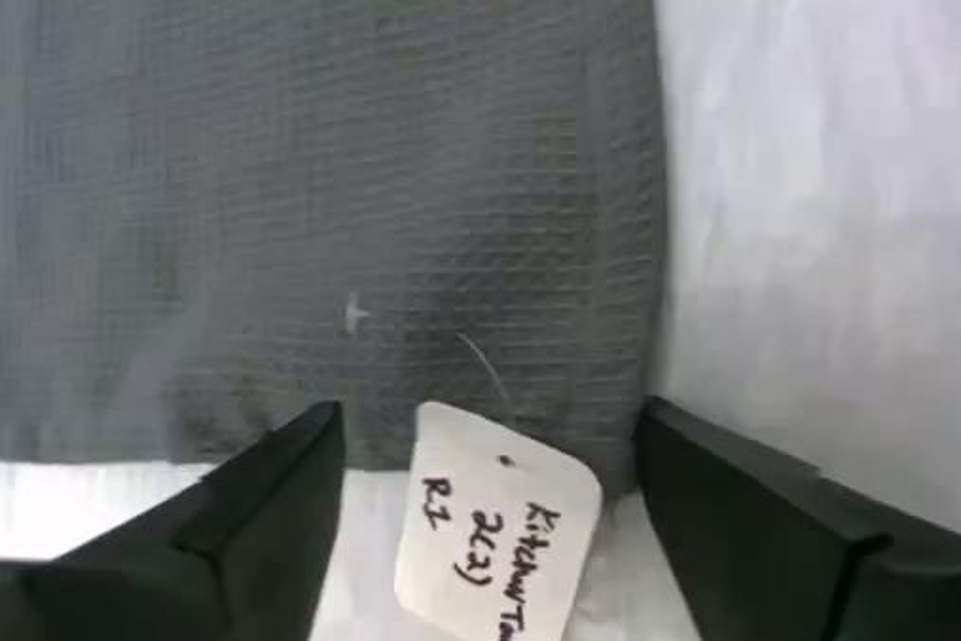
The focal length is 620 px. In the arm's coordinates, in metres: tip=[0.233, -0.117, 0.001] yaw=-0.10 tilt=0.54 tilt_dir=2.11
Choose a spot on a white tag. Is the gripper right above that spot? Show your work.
White tag: pixel (495, 531)
Where the gripper would land: (496, 436)
Error right in the picture ≈ 0.000 m
Error up in the picture ≈ -0.018 m
Picture right, in the arm's axes = (cos(yaw), sin(yaw)) = (cos(-0.10), sin(-0.10)) = (0.995, -0.100)
Picture up, in the arm's axes = (-sin(yaw), cos(yaw)) = (0.100, 0.995)
Move = error right · picture right + error up · picture up = 0.000 · (0.995, -0.100) + (-0.018) · (0.100, 0.995) = (-0.002, -0.018) m
Target = tip + move = (0.233, -0.117) + (-0.002, -0.018) = (0.231, -0.135) m
Distance to move = √((-0.002)² + (-0.018)²) = 0.018 m
Lined up (within 0.02 m)? 0.018 < 0.02, so yes
